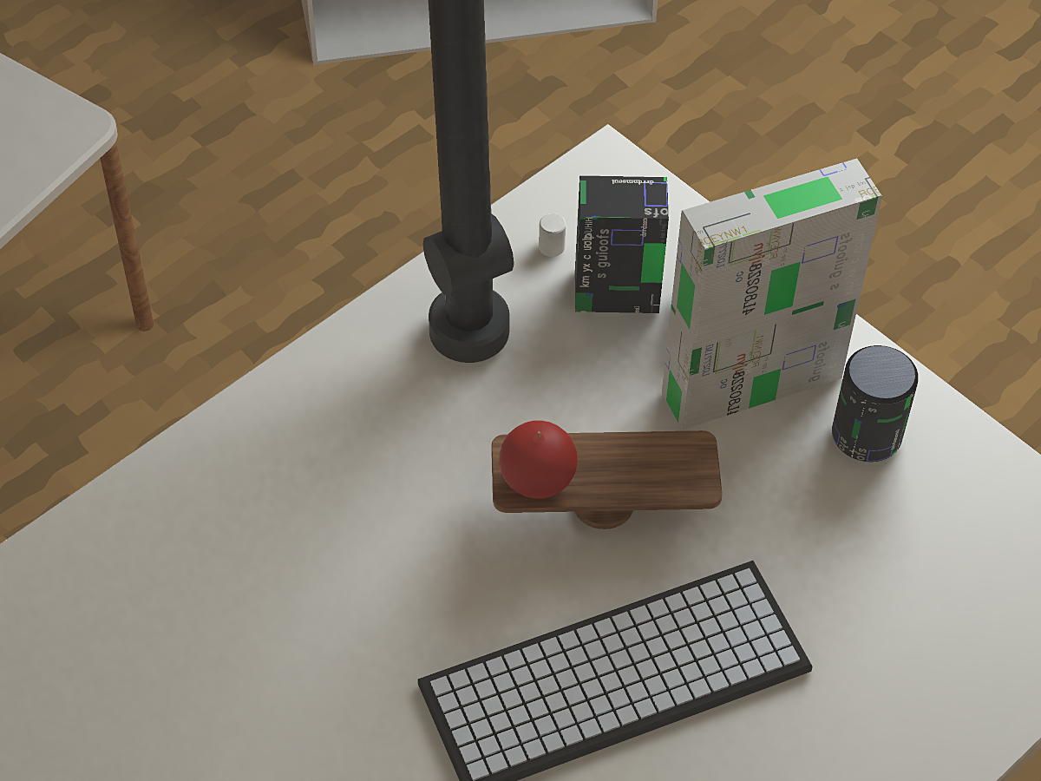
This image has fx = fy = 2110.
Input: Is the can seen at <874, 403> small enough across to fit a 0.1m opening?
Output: Yes.
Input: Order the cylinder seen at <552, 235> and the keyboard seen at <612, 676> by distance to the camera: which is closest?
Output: keyboard
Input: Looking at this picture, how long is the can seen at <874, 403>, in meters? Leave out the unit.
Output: 0.12
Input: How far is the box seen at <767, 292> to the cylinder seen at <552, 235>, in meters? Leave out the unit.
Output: 0.33
